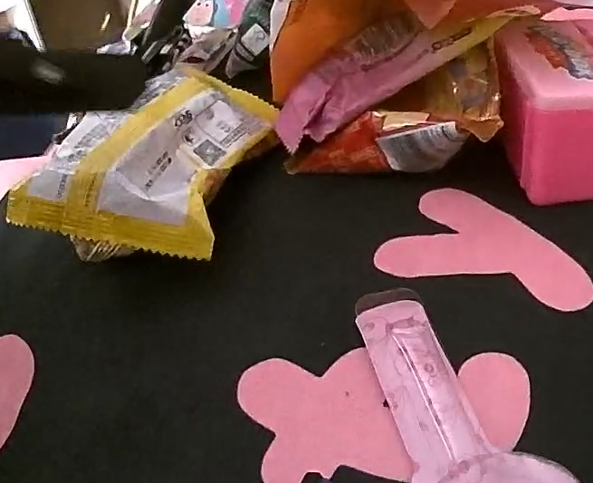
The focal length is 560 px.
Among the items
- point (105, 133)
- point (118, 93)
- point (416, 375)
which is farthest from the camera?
point (105, 133)

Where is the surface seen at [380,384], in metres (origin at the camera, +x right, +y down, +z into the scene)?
(0.021, 0.037, 0.141)

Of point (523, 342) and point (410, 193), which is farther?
point (410, 193)

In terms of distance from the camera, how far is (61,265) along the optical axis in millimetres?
222

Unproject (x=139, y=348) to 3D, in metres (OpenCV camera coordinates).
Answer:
(-0.052, 0.032, 0.174)

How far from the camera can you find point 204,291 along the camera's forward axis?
186 mm

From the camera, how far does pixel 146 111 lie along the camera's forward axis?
20.9 centimetres

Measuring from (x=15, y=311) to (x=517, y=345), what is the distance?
0.622 ft

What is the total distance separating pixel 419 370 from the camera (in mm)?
138

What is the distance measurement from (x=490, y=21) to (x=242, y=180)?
11.5 centimetres

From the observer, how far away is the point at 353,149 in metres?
0.20

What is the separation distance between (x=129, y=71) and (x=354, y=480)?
133mm

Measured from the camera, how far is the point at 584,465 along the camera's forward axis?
11.0 cm

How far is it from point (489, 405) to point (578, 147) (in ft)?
0.30

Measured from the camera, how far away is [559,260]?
0.526ft

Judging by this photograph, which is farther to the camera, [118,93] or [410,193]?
[410,193]

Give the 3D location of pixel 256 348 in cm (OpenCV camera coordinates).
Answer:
(-1.2, 3.0, 16.1)

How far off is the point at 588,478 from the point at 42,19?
6.378 feet

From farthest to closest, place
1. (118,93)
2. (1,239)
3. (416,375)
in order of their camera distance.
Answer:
1. (1,239)
2. (118,93)
3. (416,375)

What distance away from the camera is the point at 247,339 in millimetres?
165

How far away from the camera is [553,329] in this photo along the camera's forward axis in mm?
141

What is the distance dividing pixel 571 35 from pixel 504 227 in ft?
0.26

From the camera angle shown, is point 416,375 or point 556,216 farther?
point 556,216
